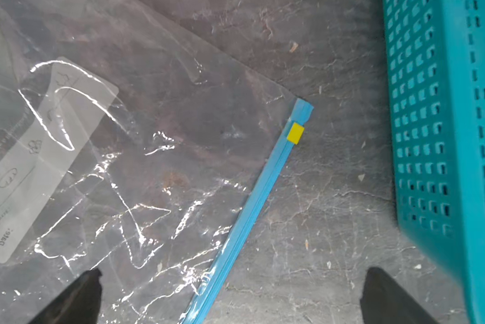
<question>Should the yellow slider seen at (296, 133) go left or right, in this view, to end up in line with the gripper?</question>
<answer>left</answer>
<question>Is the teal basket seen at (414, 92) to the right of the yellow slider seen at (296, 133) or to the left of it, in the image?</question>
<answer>right</answer>
